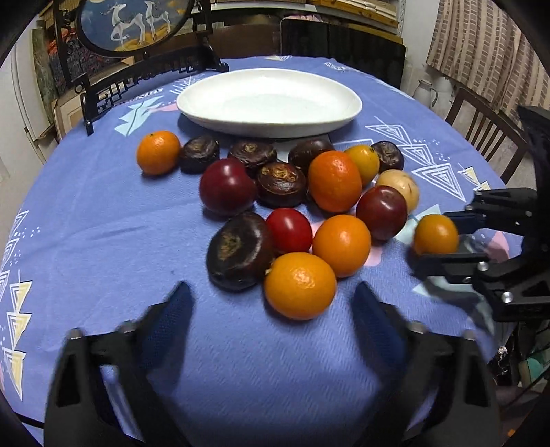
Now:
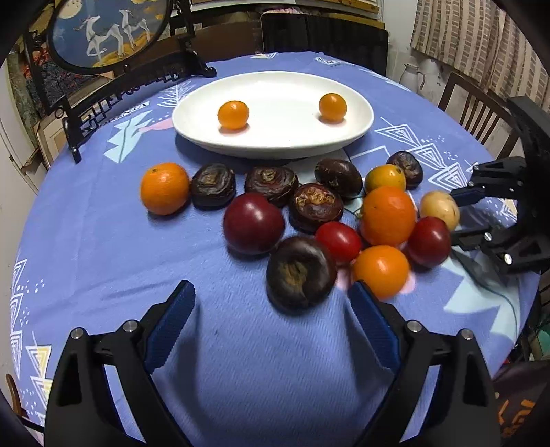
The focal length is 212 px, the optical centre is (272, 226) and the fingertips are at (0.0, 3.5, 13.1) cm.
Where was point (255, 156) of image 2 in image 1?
[243, 133]
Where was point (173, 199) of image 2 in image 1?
[163, 161]
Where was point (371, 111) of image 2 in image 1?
[360, 104]
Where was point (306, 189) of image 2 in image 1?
[277, 165]
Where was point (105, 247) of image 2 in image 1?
[100, 199]
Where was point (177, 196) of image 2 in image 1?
[167, 157]
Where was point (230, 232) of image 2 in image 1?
[203, 190]
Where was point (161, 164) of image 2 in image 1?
[158, 132]
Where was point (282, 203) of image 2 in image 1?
[255, 171]
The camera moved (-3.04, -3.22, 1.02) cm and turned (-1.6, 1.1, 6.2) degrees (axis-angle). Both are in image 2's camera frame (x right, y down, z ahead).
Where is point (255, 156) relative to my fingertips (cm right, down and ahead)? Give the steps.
Same point in image 1: (243, 133)
Lens distortion: too large to triangulate
Depth ≈ 17.8 cm
Right of the camera ≈ -1.5 cm
Down from the camera ≈ -6.1 cm
From the fingertips = (right, down, depth) - fingertips = (-1.5, -6.1, 17.8) - (0.0, 3.5, 13.1) = (-1.5, -9.6, 4.7) cm
Between the fingers? no
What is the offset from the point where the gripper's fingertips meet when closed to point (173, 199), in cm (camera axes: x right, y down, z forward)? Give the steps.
Same point in image 1: (163, 161)
Lens distortion: too large to triangulate
Depth ≈ 15.4 cm
Right of the camera ≈ -7.8 cm
Down from the camera ≈ -2.1 cm
From the fingertips = (right, down, depth) - fingertips = (-7.8, -2.1, 15.4) - (0.0, 3.5, 13.1) = (-7.8, -5.6, 2.3) cm
Between the fingers? no
